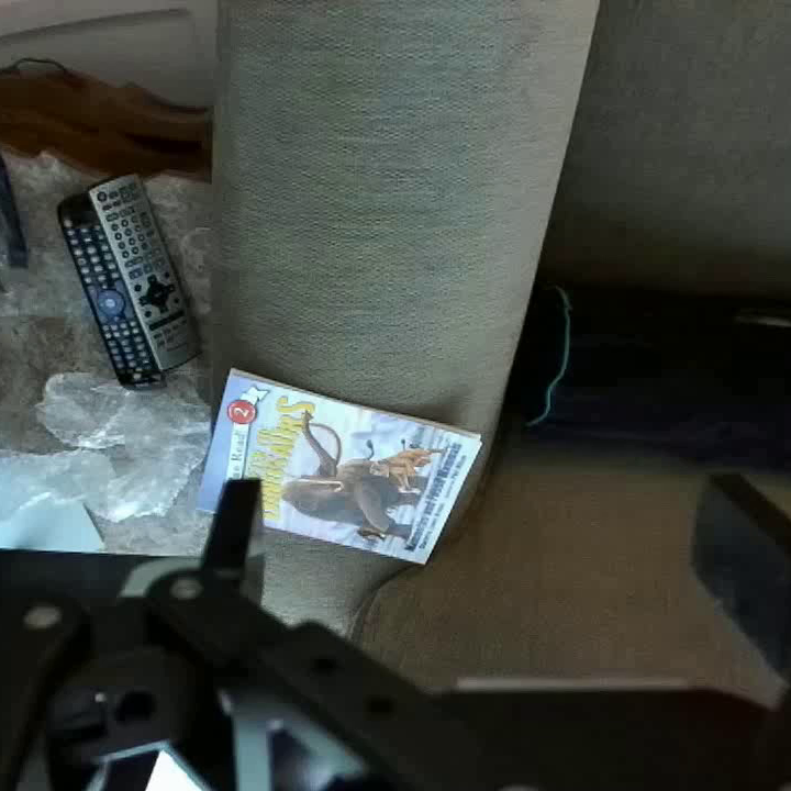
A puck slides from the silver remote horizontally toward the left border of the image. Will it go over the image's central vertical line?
no
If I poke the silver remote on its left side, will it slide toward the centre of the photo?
yes
